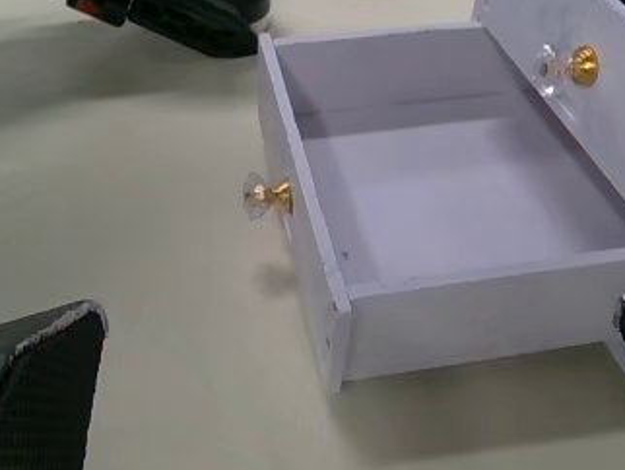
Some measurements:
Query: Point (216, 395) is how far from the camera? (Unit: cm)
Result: The depth is 26.6 centimeters.
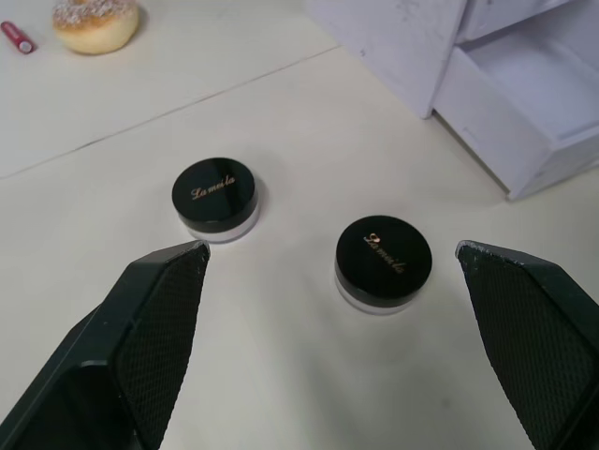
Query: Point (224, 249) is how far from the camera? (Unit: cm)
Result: The depth is 24.0 centimeters.
